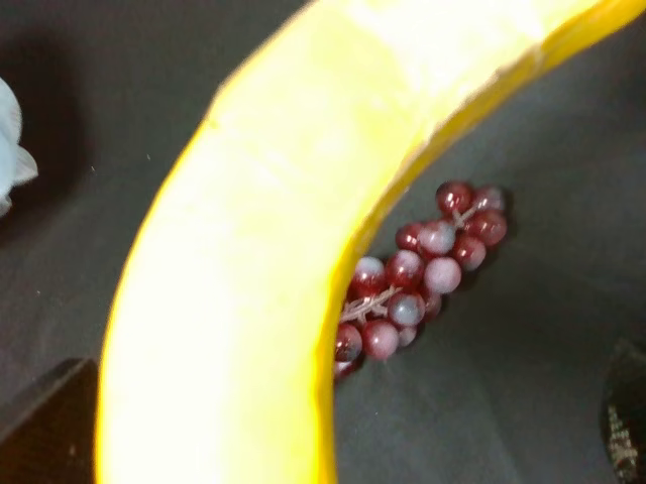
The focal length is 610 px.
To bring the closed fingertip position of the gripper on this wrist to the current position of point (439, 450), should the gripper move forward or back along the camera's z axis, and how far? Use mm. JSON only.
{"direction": "forward", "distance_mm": 168}

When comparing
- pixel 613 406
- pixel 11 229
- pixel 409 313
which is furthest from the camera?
pixel 11 229

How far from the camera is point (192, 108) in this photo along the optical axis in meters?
0.330

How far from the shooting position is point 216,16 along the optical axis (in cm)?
34.7

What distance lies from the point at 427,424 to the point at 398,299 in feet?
0.212

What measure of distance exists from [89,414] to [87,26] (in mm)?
293

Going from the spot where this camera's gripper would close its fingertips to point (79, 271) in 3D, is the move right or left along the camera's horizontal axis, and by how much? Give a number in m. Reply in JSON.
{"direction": "left", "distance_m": 0.131}

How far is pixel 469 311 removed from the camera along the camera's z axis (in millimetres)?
306

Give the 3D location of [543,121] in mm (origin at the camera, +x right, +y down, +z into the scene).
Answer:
(116, -67, 334)

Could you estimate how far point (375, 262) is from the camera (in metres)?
0.284

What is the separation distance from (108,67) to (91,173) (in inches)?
2.47

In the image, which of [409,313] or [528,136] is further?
[528,136]

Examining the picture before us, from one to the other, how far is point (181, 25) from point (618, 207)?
0.256 m

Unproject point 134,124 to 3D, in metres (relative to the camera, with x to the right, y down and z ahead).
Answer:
(-0.104, -0.065, 0.330)

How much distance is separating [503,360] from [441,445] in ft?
0.166

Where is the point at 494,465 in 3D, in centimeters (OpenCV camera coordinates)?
(7.7, 10.3, 28.9)

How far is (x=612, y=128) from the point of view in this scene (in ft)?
1.089

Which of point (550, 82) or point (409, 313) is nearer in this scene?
point (409, 313)

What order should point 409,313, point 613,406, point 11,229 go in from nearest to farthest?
point 613,406 → point 409,313 → point 11,229

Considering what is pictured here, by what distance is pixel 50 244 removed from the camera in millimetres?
320

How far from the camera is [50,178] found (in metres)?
0.325

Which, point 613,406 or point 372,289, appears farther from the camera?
point 372,289

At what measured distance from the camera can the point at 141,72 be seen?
0.338 meters

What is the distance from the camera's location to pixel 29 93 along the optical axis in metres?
0.340

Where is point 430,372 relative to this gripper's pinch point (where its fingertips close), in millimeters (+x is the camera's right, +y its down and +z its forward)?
(46, 32, 177)

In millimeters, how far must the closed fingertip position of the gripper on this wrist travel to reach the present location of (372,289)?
160

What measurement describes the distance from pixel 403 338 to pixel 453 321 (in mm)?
33
